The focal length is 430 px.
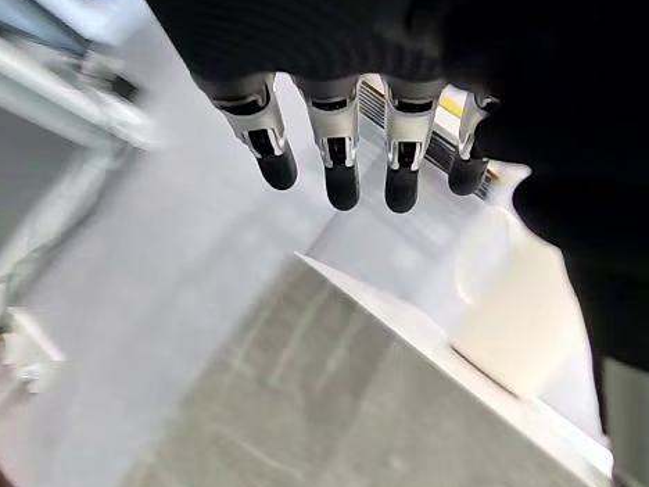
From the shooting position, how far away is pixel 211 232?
758mm

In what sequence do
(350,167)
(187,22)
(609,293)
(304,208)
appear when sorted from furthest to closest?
(304,208) > (350,167) > (187,22) > (609,293)

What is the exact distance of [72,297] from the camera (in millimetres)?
811

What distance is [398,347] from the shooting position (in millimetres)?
197

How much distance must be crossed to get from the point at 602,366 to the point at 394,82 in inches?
3.27

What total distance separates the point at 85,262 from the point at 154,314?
16.9 centimetres

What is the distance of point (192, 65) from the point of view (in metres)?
0.091

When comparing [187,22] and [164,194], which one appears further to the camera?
[164,194]

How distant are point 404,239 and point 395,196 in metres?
0.489

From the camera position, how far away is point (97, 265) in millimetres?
809

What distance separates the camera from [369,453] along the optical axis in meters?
0.192

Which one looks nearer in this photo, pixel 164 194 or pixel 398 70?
pixel 398 70

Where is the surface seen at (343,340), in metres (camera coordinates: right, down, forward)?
(0.009, 0.047, 0.206)

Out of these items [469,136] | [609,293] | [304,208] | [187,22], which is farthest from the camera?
[304,208]

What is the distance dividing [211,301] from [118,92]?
0.399 meters

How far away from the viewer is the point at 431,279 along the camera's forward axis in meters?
0.634

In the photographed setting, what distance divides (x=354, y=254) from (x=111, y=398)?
469mm

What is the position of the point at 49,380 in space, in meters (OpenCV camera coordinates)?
(-0.466, 0.237, 0.792)

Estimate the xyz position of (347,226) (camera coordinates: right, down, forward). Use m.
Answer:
(0.038, -0.026, 0.690)

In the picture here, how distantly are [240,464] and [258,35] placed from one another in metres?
0.197

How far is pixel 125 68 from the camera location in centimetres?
87.2

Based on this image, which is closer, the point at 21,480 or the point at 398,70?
the point at 398,70

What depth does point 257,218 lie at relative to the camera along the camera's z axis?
2.425 ft
